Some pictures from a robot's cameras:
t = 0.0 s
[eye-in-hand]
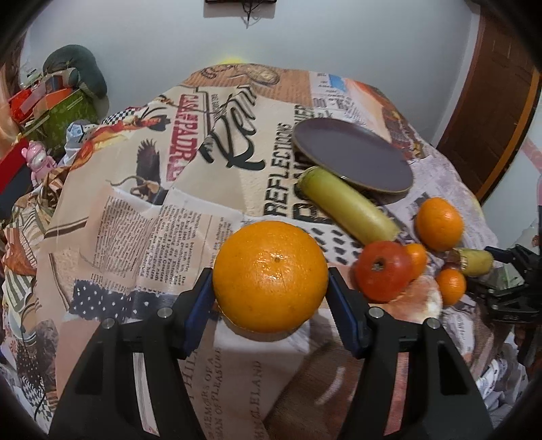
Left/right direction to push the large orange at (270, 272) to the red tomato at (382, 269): right.
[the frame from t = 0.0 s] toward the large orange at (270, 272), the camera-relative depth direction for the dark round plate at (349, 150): closer
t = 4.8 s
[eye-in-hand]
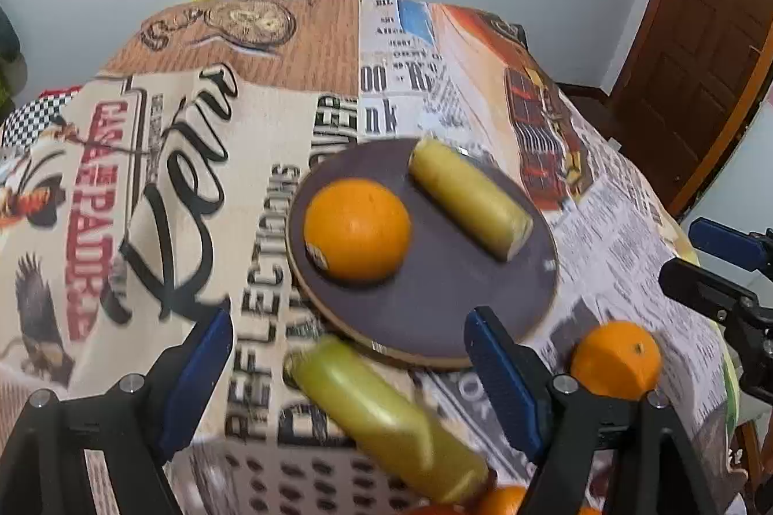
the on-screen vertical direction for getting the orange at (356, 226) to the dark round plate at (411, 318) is down
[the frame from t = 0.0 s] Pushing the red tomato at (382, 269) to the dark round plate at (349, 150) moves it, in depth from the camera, farther
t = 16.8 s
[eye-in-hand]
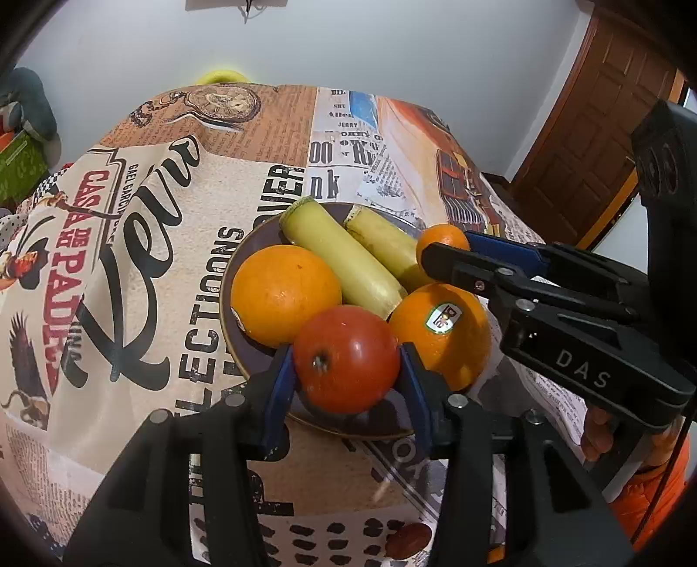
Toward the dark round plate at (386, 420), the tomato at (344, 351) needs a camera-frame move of 0.022m to the right, 0.052m down and 0.038m forward.
